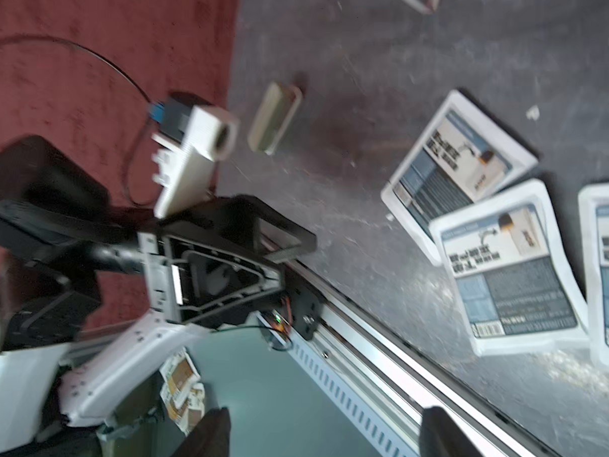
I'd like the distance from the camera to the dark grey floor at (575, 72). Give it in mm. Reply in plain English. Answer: Depth: 245 mm.
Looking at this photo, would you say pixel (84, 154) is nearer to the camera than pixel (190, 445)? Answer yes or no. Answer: No
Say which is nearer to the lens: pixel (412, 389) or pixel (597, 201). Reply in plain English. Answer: It's pixel (597, 201).
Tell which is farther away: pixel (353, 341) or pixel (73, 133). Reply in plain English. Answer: Pixel (73, 133) is further away.
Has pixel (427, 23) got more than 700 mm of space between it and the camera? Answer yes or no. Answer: No
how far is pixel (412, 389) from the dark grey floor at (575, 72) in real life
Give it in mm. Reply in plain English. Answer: ~308 mm
